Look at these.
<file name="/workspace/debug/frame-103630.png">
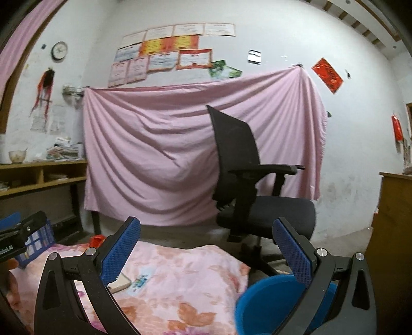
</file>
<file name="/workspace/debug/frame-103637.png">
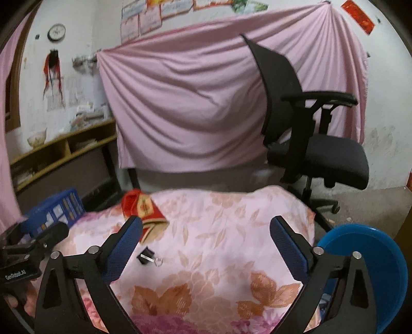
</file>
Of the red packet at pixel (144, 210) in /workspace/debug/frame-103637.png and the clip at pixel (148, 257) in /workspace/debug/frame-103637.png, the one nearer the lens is the clip.
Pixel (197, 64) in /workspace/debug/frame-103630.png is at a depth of 40.6 in.
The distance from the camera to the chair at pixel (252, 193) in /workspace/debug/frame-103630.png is 19.5 in.
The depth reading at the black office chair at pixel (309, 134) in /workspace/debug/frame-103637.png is 14.3 in.
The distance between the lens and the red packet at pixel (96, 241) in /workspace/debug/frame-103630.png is 10.2 in.
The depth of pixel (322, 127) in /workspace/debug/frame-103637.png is 27.2 in.
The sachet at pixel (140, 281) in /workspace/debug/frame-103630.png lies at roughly 8.8 in from the camera.
